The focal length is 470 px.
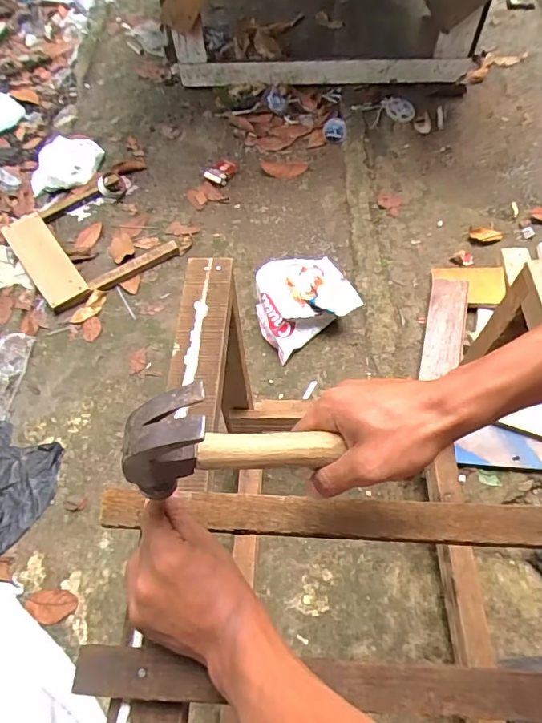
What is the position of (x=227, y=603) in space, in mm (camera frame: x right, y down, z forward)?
(-30, 169, 330)

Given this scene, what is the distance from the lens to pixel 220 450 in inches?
12.48

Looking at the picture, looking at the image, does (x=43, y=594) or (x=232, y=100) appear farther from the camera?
(x=232, y=100)

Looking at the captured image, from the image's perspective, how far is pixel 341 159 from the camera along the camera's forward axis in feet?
4.76

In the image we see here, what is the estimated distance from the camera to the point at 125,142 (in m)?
1.48

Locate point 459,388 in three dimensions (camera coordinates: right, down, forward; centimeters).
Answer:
(12.0, 1.7, 30.0)

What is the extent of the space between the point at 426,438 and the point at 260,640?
0.16 meters

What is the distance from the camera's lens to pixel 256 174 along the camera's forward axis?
1.42 meters

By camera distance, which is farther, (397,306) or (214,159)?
(214,159)

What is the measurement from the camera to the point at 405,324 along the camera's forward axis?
45.10 inches

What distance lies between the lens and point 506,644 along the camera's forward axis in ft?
2.66

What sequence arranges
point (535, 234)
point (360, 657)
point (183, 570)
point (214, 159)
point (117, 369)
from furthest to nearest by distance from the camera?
point (214, 159) → point (535, 234) → point (117, 369) → point (360, 657) → point (183, 570)

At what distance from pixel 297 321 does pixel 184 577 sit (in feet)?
2.61

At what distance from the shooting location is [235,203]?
53.71 inches

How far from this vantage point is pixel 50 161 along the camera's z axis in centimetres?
140.2

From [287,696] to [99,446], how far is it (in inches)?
33.74

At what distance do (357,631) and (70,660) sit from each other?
50.0 centimetres

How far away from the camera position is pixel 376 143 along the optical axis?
4.854 feet

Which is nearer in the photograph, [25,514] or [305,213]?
[25,514]

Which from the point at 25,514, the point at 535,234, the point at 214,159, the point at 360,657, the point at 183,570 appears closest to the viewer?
the point at 183,570

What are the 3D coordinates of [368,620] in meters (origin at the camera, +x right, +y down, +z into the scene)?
(0.173, 0.458, 0.838)

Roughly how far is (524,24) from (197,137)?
1.45 meters

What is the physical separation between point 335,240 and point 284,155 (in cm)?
37.5
